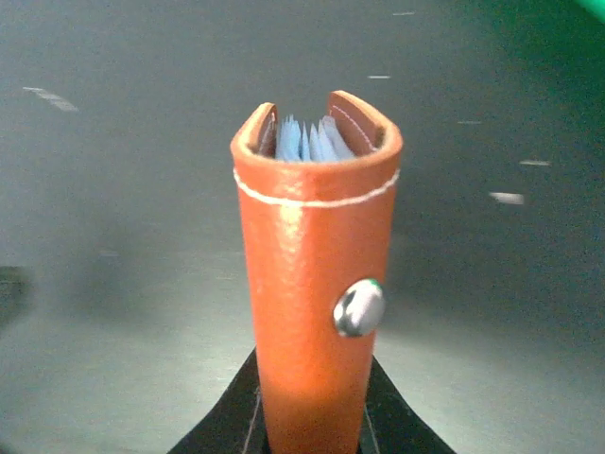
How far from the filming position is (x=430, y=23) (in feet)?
0.56

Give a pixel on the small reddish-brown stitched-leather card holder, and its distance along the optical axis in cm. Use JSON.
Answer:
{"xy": [317, 274], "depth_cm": 4.8}

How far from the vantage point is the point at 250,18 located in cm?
20.0

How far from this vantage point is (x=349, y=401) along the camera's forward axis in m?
0.06

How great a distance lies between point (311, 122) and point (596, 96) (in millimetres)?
119

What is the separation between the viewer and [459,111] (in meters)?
0.16

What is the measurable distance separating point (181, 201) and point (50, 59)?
0.15 m

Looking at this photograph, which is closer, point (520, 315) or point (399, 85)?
point (520, 315)

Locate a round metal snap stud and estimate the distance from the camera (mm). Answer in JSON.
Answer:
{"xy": [359, 306], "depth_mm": 50}

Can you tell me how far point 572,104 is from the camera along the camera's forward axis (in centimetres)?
15.0

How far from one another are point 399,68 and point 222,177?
0.10m

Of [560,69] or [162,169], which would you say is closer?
[560,69]

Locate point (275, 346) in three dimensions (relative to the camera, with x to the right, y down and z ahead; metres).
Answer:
(-0.003, 0.017, 0.054)

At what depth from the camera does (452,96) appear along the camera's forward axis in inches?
6.49

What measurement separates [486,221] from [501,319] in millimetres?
41

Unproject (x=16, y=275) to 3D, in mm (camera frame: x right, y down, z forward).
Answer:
(-177, 30, 230)

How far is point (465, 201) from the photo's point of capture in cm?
16.0

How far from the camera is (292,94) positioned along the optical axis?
0.19m

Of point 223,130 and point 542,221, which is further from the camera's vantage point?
point 223,130
